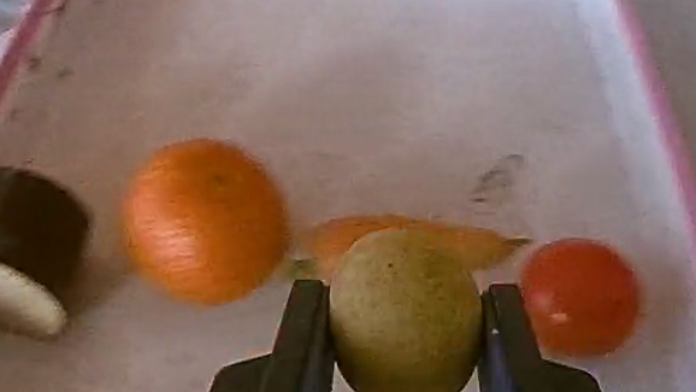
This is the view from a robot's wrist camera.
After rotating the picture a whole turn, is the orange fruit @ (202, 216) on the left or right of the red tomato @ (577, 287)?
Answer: Left.
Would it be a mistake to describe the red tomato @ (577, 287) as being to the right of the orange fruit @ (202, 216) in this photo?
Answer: No.
